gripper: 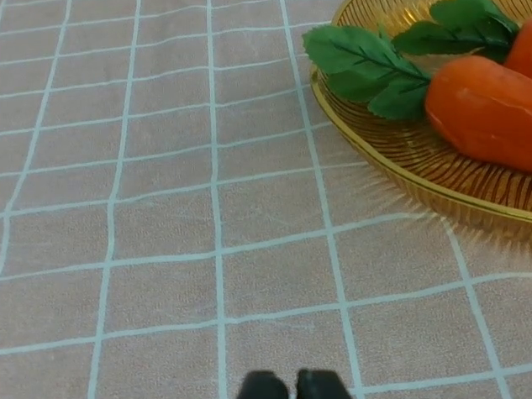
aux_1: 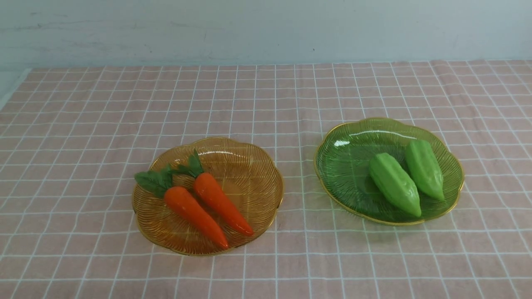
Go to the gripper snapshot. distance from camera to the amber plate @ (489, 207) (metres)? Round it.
about 0.29 m
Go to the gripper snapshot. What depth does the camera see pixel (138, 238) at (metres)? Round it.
about 0.32 m
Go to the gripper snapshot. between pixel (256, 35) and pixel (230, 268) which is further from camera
pixel (256, 35)
